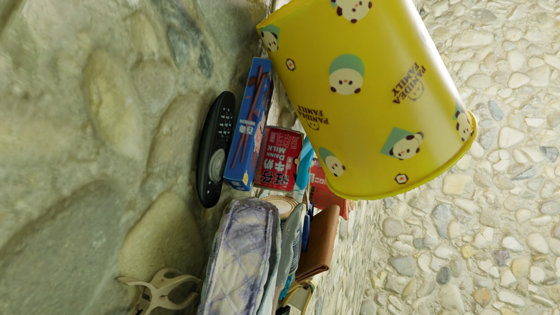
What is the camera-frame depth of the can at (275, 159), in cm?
60.5
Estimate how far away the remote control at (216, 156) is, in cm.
46.3
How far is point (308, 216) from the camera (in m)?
0.713
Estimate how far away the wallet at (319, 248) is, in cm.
76.8
